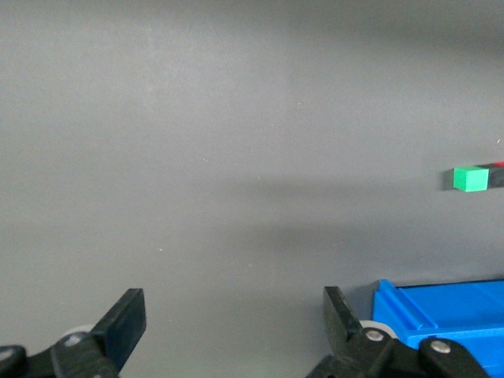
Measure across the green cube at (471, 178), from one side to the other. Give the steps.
Real size: about 4.3 cm
Opposite edges: (471, 166), (471, 191)
Size in the image = 191 - 166 = 25 px
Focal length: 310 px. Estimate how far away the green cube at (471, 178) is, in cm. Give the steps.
Depth = focal length * real size / size in the image = 310 * 4.3 / 25 = 53.3 cm
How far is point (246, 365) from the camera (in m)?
0.602
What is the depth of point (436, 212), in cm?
55.1
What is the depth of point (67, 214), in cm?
51.0
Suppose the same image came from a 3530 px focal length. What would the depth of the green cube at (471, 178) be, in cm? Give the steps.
Depth = focal length * real size / size in the image = 3530 * 4.3 / 25 = 607.2 cm
